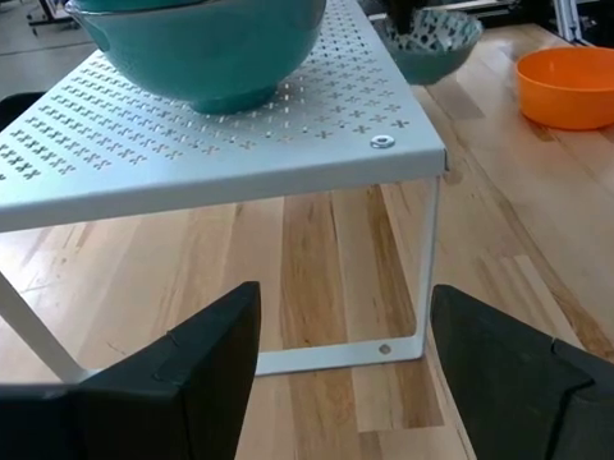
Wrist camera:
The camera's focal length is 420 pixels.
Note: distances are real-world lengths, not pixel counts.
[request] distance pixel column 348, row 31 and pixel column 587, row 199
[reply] Looks like 22.8 centimeters.
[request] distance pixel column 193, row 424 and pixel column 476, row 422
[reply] Looks like 5.7 centimeters.
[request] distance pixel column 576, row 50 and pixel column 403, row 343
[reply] Looks like 40.7 centimeters.
